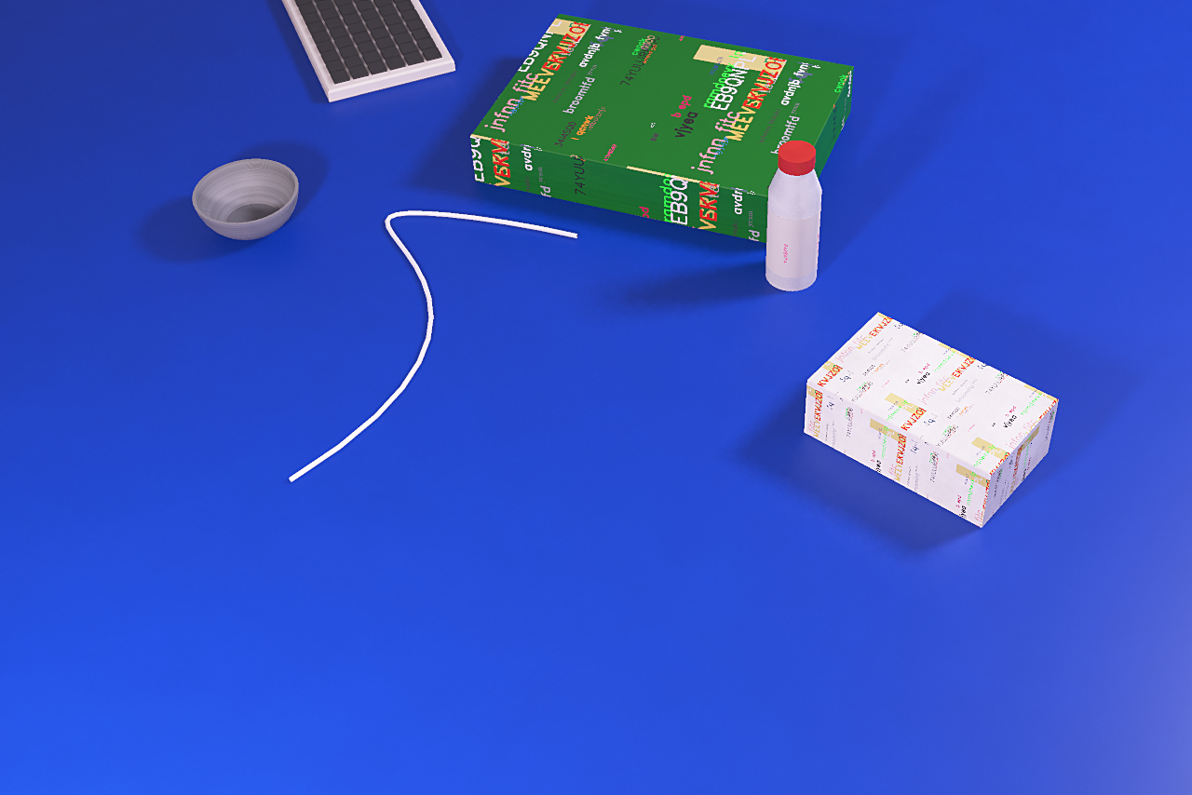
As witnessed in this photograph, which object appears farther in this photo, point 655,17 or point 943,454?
point 655,17

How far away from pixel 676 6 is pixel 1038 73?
1.235 feet

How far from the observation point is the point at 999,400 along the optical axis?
1.261m

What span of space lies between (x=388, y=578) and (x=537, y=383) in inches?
8.85

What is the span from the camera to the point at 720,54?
1.607 meters

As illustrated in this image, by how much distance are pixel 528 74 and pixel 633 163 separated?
17.3 cm

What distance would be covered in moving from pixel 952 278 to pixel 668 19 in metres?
0.477

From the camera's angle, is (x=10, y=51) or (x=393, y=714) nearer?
(x=393, y=714)

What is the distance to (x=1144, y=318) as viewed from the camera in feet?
4.598

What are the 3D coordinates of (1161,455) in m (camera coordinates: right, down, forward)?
(0.431, 0.044, 1.294)

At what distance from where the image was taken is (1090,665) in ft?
3.812

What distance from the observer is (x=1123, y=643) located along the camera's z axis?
1.173m

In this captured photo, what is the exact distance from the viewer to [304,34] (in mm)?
1734

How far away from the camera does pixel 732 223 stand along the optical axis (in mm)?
1490

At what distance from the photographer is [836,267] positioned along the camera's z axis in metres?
1.464

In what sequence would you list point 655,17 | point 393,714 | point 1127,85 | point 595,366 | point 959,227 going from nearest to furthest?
point 393,714, point 595,366, point 959,227, point 1127,85, point 655,17

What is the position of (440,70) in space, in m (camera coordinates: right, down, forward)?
(-0.155, -0.326, 1.691)
